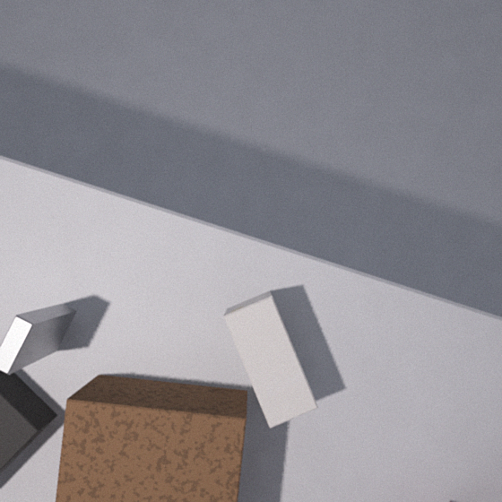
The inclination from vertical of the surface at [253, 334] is 90°.
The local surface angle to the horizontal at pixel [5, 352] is 0°.
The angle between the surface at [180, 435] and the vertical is 90°.
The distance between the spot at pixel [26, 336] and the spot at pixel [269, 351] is 114 millimeters.
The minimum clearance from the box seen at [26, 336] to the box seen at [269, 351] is 86 millimeters.
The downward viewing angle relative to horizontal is 89°.
